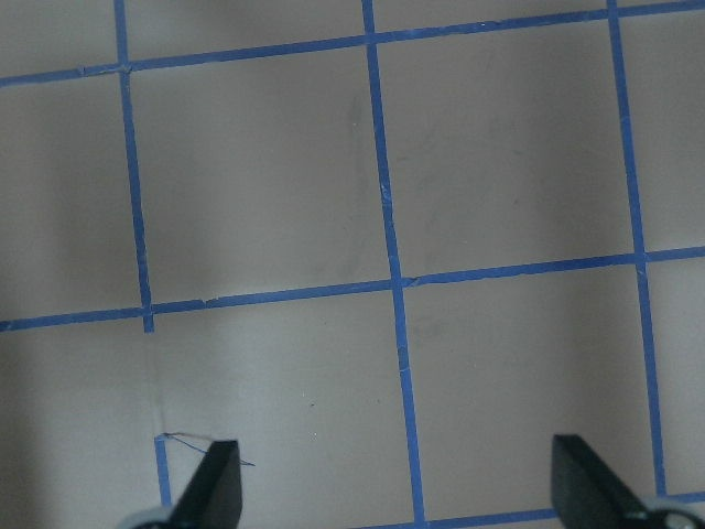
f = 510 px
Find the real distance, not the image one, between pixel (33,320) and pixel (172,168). 204 millimeters
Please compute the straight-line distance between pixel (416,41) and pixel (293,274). 256 millimeters
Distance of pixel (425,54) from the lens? 496 millimeters
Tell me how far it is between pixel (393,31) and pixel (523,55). 128 millimeters
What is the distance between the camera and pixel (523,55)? 495 millimeters
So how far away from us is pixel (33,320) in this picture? 504 millimeters
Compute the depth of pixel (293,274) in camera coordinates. 500 millimeters
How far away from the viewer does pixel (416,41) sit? 496 millimeters
